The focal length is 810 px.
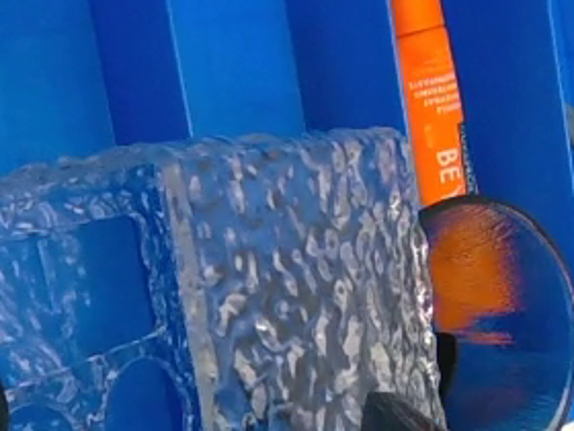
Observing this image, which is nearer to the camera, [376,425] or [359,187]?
[376,425]

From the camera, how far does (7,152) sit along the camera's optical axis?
26.3 cm

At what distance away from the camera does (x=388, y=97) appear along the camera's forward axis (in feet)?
0.956

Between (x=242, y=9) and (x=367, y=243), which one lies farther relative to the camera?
(x=242, y=9)

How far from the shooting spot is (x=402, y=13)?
33.2cm

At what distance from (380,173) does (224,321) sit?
0.066m

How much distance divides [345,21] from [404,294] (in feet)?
0.454

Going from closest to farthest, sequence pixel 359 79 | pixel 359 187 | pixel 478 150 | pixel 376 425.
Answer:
pixel 376 425, pixel 359 187, pixel 359 79, pixel 478 150

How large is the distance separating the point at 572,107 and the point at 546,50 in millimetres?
72

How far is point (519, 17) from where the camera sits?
0.344 metres

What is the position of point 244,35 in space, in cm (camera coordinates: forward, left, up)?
(31.9, 1.7, 6.8)

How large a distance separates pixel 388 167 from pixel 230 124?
126mm

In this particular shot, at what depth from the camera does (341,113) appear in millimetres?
312

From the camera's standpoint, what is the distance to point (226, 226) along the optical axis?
0.144 m

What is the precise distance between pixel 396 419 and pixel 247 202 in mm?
50

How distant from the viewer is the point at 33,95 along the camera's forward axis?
0.885ft

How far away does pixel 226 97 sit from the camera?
312mm

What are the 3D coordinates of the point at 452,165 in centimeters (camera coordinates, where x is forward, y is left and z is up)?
(34.3, -6.7, 2.0)

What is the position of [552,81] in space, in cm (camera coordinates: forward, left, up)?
(33.6, -10.3, 5.2)

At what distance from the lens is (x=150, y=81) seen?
25.3cm

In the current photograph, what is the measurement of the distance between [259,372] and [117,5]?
0.158 m

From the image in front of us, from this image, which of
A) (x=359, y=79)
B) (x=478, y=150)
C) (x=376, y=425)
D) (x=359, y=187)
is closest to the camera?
(x=376, y=425)

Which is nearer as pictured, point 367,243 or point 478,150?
point 367,243
